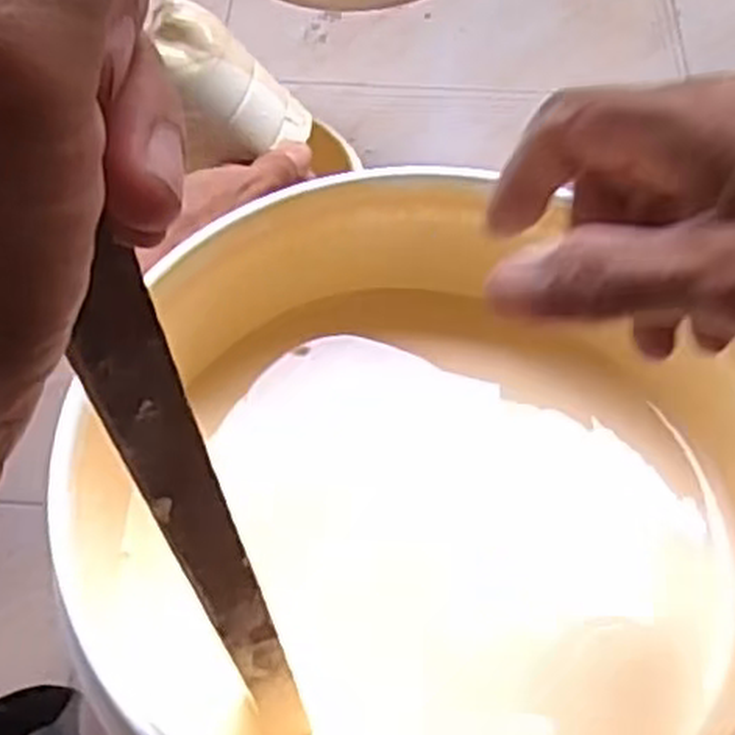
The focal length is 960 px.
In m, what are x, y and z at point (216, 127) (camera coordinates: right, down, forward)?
(-0.089, -0.141, 0.555)

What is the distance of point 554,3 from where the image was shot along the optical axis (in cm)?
104.4

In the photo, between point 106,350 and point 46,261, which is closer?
point 46,261

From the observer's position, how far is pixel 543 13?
103.8 cm

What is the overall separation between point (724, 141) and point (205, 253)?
0.840 feet

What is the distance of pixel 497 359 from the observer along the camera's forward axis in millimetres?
494

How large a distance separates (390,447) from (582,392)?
12.6 centimetres

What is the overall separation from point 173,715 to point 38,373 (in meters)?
0.260

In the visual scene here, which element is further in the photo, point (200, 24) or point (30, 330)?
point (200, 24)

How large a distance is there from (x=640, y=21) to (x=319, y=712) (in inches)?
33.92

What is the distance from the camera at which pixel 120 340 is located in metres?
0.191

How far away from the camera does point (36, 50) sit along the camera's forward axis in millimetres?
119

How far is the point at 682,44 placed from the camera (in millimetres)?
1003

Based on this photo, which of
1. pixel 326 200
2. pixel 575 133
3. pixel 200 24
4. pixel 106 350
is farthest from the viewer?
pixel 200 24

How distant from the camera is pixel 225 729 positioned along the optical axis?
14.71 inches

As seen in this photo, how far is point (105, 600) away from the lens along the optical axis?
1.174ft

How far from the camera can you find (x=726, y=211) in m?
0.245

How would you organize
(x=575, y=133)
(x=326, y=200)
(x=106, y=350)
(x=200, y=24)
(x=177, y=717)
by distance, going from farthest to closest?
1. (x=200, y=24)
2. (x=326, y=200)
3. (x=177, y=717)
4. (x=575, y=133)
5. (x=106, y=350)

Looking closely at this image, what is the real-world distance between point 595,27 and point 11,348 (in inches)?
39.36

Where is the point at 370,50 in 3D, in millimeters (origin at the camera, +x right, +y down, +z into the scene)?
(3, -343, 1022)

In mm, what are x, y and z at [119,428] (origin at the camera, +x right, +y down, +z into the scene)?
(-55, 13, 209)

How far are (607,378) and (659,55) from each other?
636mm
